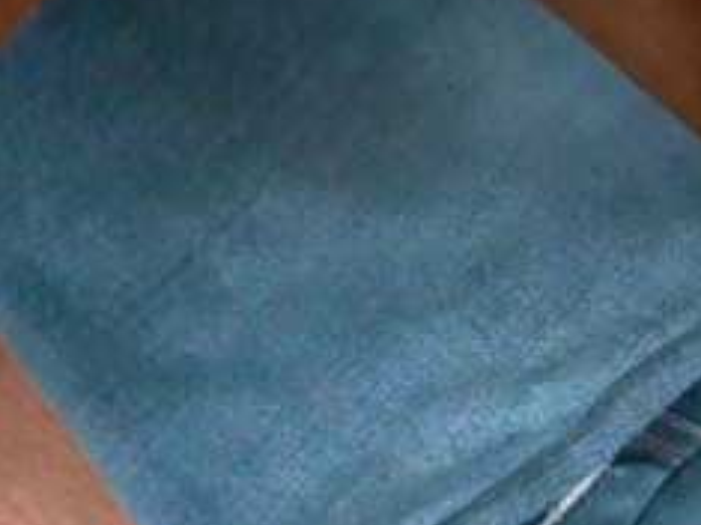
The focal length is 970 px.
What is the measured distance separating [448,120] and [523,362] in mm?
72

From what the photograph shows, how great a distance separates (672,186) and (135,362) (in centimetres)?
14.6

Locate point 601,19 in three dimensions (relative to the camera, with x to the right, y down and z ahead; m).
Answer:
(0.088, -0.086, 0.336)

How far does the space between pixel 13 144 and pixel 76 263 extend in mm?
39

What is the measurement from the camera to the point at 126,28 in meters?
0.29

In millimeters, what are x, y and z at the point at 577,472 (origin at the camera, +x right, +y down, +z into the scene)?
(54, 51, 227)

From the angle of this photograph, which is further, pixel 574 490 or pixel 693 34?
pixel 693 34

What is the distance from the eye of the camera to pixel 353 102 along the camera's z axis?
274mm

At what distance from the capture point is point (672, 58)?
32.5cm

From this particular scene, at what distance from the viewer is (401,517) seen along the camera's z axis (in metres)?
0.23

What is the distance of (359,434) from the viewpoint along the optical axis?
0.24 m

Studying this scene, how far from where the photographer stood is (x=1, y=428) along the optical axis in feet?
1.06

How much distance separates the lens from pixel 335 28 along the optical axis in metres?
0.28

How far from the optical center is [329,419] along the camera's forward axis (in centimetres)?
24.6

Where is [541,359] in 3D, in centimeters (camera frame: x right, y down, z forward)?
(4.6, 2.3, 23.2)

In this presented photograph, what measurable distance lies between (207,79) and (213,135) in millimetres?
17

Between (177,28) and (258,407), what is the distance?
11.1 centimetres

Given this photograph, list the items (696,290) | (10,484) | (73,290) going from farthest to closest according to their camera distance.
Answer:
(10,484), (73,290), (696,290)

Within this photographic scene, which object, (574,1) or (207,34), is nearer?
(207,34)

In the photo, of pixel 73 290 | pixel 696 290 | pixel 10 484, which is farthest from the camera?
pixel 10 484

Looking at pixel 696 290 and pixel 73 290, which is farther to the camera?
pixel 73 290

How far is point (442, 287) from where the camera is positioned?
0.25 metres

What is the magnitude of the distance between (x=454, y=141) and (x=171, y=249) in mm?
80
